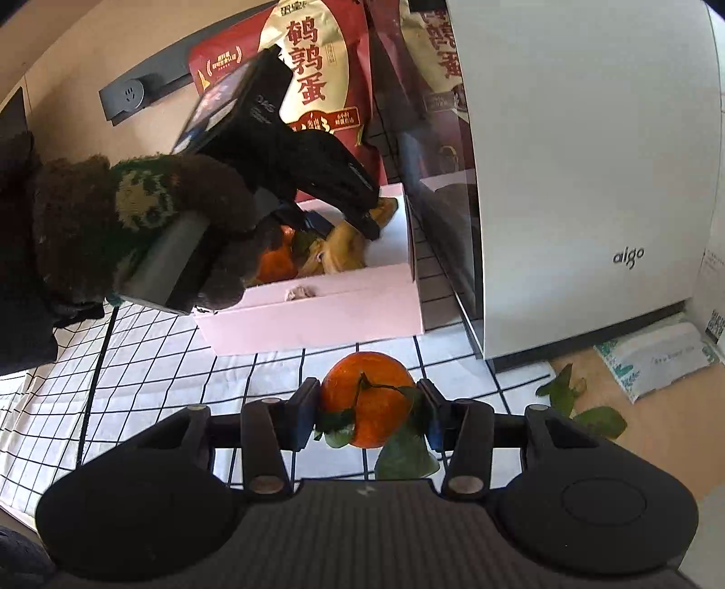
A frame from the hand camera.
(1) Pixel x=414, y=442 — depth? (in mm) Leave out the unit.
Solution: 110
(2) How far does pixel x=562, y=105 lie from the point of view of this shot? (in mm) Leave out the unit.
Solution: 116
(3) Estimate the camera's range to pixel x=500, y=224. (in mm) Leave out the unit.
Solution: 151
(4) how about pixel x=301, y=77, is it farther than 500 mm from the camera
Write 1 for yes and 0 for no.
Solution: 0
(5) Looking at this photo, is pixel x=543, y=85 farther from the camera than pixel x=395, y=338? Write 1 for yes and 0 for no.
Solution: 0
(6) Give me the range from the camera to pixel x=428, y=393. (in mm) Leave out the unit.
Solution: 115
